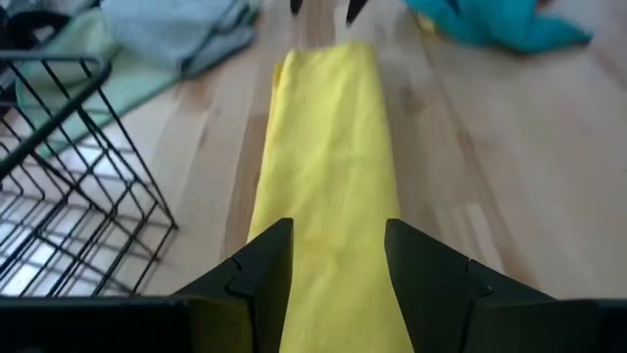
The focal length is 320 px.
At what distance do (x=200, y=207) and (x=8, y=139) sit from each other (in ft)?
0.937

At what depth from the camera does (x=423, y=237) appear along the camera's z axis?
0.087 m

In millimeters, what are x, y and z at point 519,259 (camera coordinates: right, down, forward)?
(118, 46, 181)

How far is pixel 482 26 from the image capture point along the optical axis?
0.993ft

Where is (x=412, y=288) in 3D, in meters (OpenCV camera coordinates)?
(0.025, 0.028, 0.083)

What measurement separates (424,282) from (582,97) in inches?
10.63

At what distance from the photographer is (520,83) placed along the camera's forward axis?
27.1cm

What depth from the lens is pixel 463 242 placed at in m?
0.193

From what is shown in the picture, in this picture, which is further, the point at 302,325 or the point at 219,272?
the point at 302,325

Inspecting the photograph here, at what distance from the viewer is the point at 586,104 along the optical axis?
24.5 centimetres

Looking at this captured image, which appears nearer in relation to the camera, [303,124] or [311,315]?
[311,315]

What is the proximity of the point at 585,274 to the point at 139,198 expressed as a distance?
30.9 centimetres

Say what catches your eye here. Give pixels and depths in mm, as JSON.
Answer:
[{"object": "towel", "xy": [328, 147], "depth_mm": 217}]

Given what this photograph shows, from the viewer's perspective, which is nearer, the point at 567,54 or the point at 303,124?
the point at 303,124

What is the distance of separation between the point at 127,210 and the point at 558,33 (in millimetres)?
406

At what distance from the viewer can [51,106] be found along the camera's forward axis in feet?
1.221

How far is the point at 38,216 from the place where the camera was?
269mm

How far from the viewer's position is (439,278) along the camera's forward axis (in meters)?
0.069
